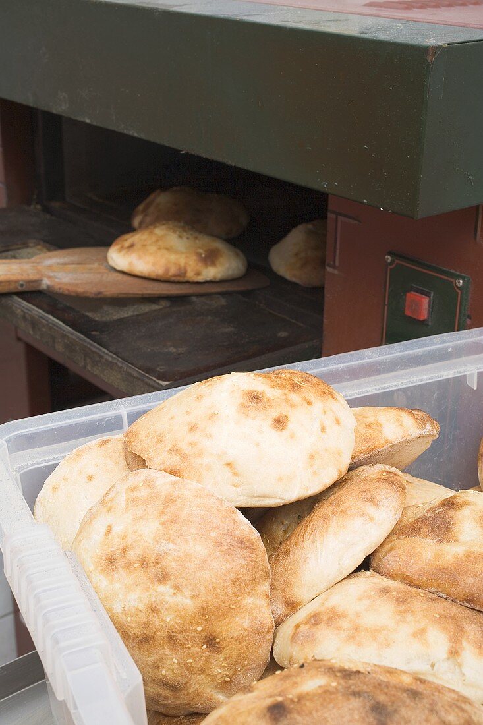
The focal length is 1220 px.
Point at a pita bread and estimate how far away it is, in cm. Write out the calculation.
Pixel: (180, 587)
Edge pixels: (130, 474), (228, 696)
Size in pixels = sqrt((228 - 130)**2 + (696 - 474)**2) = 243 px
True size ~ 19.0 cm
Distance from the camera = focal length * true size / size in pixels = 1220 * 19.0 / 243 = 95.4 cm
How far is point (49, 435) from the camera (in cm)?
112.1
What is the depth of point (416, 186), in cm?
112.2
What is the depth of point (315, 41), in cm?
116.2
